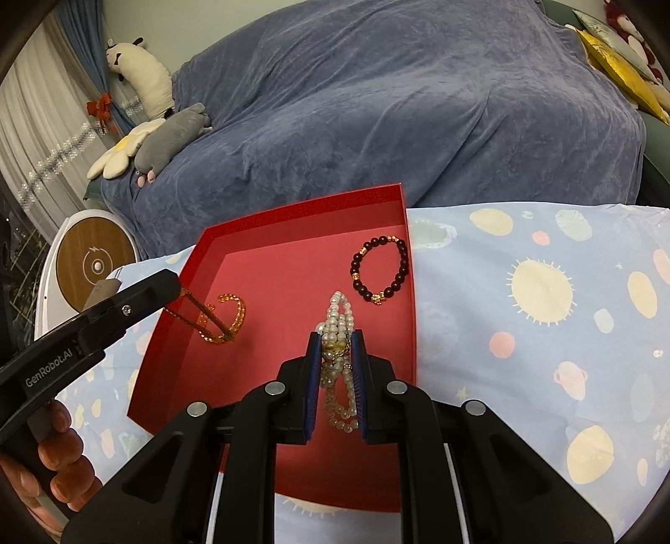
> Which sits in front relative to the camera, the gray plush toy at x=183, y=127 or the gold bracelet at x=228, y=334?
The gold bracelet
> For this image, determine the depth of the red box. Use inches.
About 10.7 in
